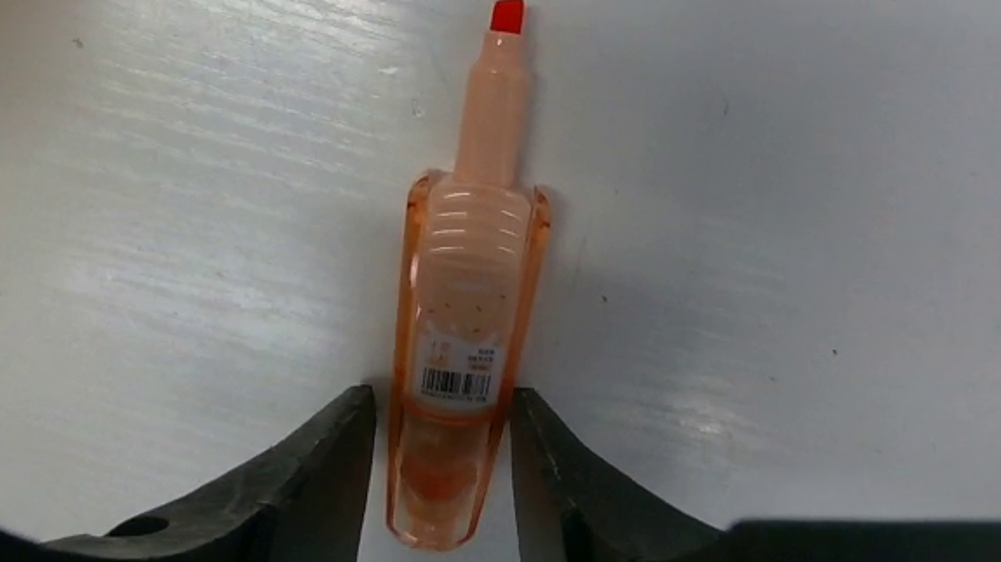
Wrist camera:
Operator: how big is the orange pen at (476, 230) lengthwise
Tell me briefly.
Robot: The actual length of the orange pen at (476, 230) is close to 11.1 centimeters.
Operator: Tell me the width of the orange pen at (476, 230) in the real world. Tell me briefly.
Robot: A gripper closing on the orange pen at (476, 230) needs an opening of about 2.6 centimeters.
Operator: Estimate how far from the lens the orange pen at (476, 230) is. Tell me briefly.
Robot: Looking through the camera, the orange pen at (476, 230) is about 12.3 centimeters away.
